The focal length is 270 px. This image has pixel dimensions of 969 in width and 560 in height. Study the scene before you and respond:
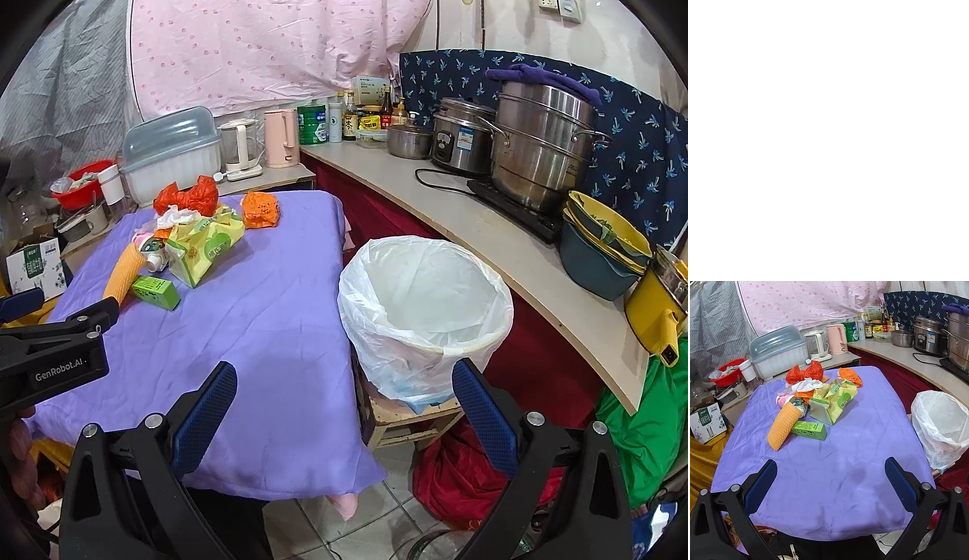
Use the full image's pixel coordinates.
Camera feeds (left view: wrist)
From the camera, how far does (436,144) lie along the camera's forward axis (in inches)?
30.46

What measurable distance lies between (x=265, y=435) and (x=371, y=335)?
0.174m

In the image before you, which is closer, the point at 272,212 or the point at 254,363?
the point at 254,363

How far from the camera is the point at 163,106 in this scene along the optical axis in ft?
2.252

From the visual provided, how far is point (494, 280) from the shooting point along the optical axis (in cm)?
39.4

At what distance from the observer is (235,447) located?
0.229 metres

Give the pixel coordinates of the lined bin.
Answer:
(425,309)

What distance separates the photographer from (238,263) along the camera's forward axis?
455mm

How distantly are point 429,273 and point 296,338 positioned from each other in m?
0.291

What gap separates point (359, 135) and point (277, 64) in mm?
507

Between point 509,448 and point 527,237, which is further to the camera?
point 527,237

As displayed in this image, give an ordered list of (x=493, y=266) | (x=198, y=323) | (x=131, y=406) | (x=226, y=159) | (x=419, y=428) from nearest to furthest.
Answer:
(x=131, y=406)
(x=198, y=323)
(x=493, y=266)
(x=419, y=428)
(x=226, y=159)

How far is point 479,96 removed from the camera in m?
0.761

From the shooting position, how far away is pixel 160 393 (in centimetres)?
25.8

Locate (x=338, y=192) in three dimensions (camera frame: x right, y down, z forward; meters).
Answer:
(-0.030, -0.383, 1.002)

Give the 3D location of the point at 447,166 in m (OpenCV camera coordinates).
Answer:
(0.340, -0.413, 0.781)

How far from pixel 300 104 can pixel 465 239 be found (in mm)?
1045

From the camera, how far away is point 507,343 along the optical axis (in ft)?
1.608
